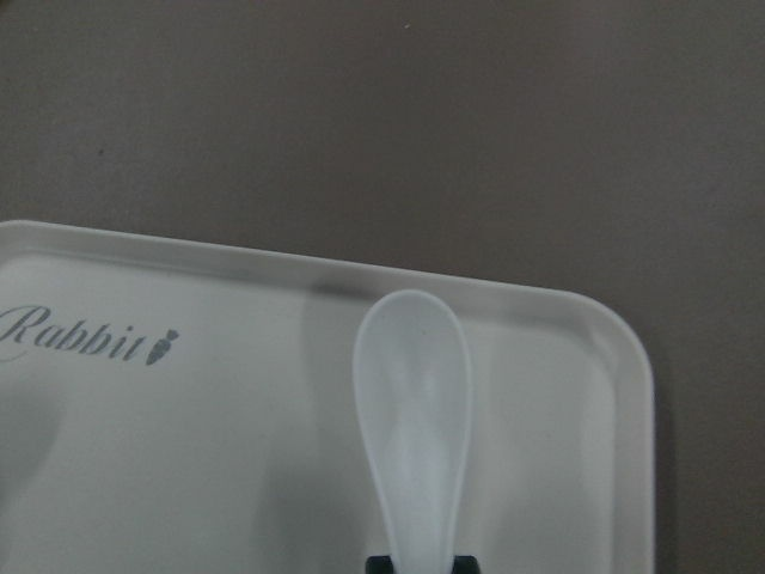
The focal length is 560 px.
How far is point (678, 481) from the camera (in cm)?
20.1
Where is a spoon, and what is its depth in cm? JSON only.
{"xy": [412, 383], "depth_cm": 21.3}
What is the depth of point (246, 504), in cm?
20.5
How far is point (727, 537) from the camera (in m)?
0.19
